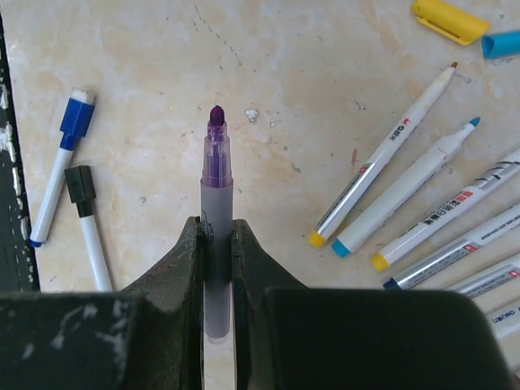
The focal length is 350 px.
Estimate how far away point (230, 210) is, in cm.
13.5
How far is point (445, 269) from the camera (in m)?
0.208
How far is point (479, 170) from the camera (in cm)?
20.4
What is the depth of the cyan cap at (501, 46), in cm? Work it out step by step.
Real size ≈ 1.3 cm
Edges: (499, 33), (503, 57)
Size in pixels = √((503 − 499)² + (57 − 33)²) = 24 px
Depth = focal length × real size / size in pixels = 350 × 1.3 / 24 = 19.0 cm
